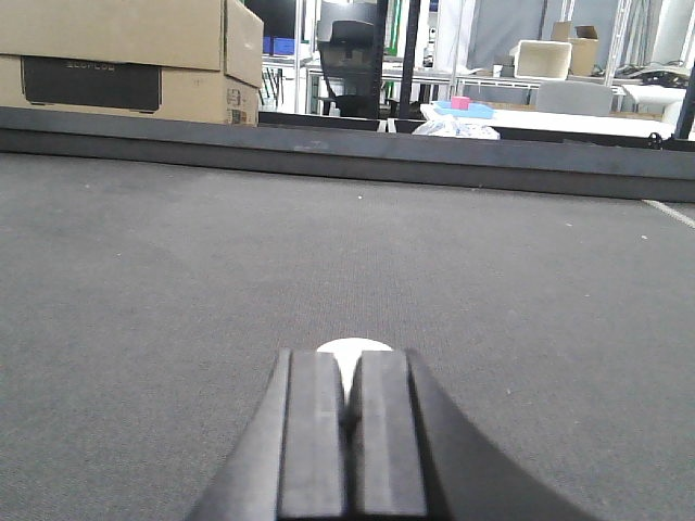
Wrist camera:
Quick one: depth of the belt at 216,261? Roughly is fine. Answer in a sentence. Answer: The camera's distance to the belt at 216,261 comes out to 23 inches.
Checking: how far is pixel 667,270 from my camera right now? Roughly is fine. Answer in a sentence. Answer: Relative to the camera, pixel 667,270 sits at a depth of 24 inches.
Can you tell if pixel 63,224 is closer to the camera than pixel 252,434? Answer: No
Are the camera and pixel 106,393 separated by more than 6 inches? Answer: Yes
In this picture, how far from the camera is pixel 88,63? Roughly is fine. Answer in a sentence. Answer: The distance from the camera to pixel 88,63 is 35 inches.
